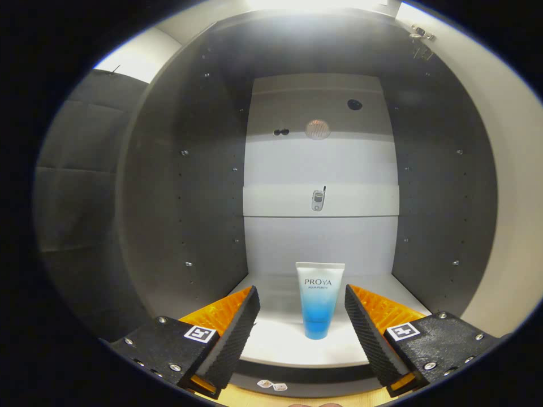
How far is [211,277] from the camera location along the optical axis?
0.266 m

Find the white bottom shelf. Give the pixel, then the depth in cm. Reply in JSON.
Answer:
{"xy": [283, 345], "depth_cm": 16.6}

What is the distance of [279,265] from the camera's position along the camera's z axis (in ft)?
1.278

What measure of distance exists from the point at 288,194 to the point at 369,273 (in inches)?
10.72

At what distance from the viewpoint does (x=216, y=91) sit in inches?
10.42

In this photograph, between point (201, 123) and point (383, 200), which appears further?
point (383, 200)

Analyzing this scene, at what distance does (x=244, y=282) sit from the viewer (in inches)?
14.38

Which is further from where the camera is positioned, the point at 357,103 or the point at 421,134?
the point at 357,103

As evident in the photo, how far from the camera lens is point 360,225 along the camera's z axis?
344mm

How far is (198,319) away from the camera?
0.088 metres

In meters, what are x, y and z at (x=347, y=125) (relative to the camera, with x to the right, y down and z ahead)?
(0.163, -0.206, 0.360)

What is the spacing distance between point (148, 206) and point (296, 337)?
0.254m

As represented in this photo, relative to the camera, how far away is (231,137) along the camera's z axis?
34.7cm

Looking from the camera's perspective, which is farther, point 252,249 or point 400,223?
point 252,249

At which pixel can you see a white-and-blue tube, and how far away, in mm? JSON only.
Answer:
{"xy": [319, 299], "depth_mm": 166}

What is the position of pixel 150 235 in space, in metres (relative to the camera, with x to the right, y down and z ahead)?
(-0.131, 0.036, 0.165)

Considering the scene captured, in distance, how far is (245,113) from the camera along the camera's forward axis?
393 mm

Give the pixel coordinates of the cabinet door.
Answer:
[520,186]

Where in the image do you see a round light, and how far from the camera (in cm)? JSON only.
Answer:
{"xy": [317, 129], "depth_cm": 37.7}

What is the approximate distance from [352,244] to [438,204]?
0.205m

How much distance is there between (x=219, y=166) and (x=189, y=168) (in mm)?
81
